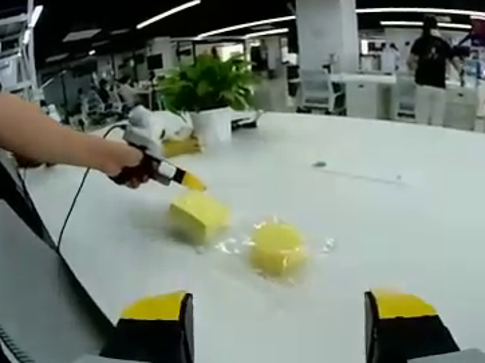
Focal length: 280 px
**Question:** Looking at this photo, which side of the round yellow silicone block at (280, 252) holds the square yellow silicone block at (200, 216), left or right?
**Answer:** left

**Question:** Which direction should the round yellow silicone block at (280, 252) be pushed, away from the camera or toward the camera, so it ends up the same distance from the lens as the potted plant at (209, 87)?
**Answer:** away from the camera

**Question:** To set a cup at the far right of the pair in the image, next to which object should it go, the square yellow silicone block at (200, 216) or the round yellow silicone block at (280, 252)?
**Answer:** the round yellow silicone block

**Question:** In the OpenGL convention, where the camera looks down the negative z axis, which object has the more negative z value, the potted plant or the round yellow silicone block at (280, 252)?
**Answer:** the potted plant

